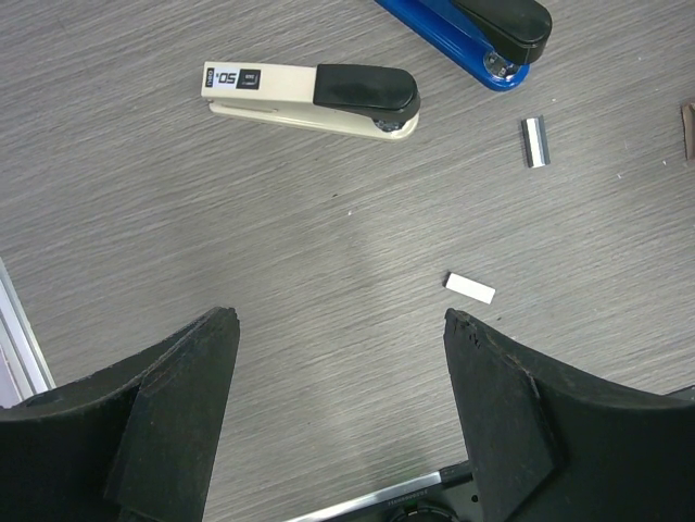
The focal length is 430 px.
### What forward advance puts the fingertips level with the stapler at (353, 100)? No need to be exact. Answer in a sentence.
For the fingertips to be even with the stapler at (353, 100), the arm must advance 16 centimeters.

